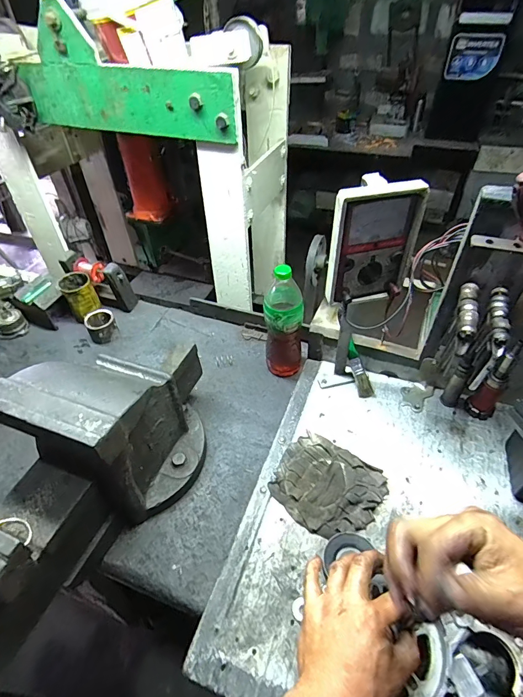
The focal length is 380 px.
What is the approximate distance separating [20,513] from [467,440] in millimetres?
719

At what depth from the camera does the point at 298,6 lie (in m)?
2.14

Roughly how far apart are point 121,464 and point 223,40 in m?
0.84

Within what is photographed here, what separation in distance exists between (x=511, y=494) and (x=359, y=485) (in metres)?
0.24

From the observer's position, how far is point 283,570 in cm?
55.7

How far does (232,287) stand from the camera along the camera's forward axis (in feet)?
3.48

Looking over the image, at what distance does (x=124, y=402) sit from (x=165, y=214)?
32.31 inches

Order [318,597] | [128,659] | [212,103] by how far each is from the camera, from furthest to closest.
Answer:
[128,659] → [212,103] → [318,597]

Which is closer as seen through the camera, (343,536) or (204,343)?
(343,536)

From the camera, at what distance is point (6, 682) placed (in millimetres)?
1036

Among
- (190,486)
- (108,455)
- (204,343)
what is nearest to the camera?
(108,455)

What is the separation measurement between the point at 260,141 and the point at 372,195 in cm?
66.7

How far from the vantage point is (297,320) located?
748 millimetres

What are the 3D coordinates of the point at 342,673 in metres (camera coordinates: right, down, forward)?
(0.071, 0.285, 0.333)

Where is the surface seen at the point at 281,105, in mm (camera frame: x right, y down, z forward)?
(51, -619, 967)

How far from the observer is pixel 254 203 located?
929 millimetres

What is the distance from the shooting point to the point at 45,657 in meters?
1.11

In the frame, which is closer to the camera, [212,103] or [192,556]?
[192,556]

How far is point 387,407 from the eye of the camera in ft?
2.47

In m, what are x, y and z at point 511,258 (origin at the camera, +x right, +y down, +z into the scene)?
(0.353, -0.127, 0.537)

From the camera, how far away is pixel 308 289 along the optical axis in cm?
99.0

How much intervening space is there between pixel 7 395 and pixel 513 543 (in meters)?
0.56

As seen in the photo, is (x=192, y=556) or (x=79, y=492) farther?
(x=192, y=556)
